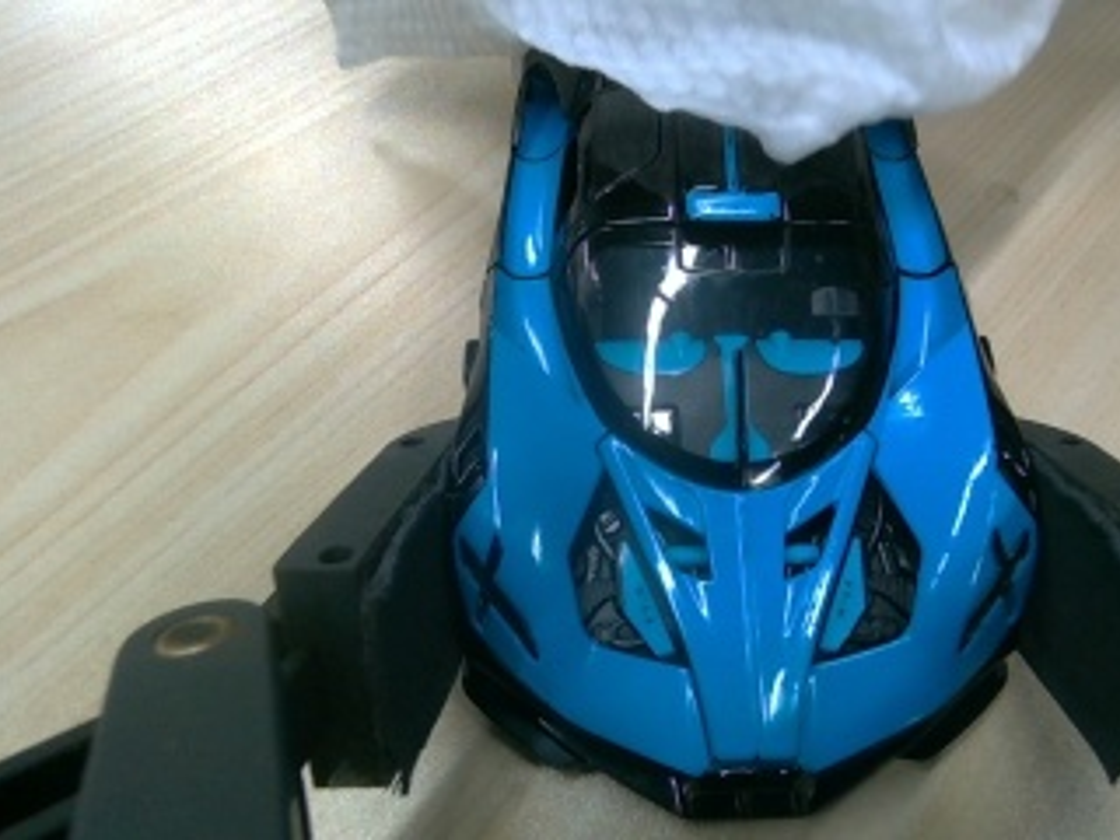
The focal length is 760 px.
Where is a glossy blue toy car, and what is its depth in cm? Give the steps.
Position in the image: (747, 537)
Edges: (465, 410), (1030, 510)
Size in pixels = sqrt((1030 - 465)^2 + (510 - 410)^2) = 574 px
Actual size: about 6.0 cm
Distance from the camera = focal length * actual size / size in pixels = 760 * 6.0 / 574 = 7.9 cm
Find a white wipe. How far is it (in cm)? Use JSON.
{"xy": [796, 68], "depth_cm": 9.6}
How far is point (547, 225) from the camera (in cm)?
9.6
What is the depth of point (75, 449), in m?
0.115
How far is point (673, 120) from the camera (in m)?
0.100
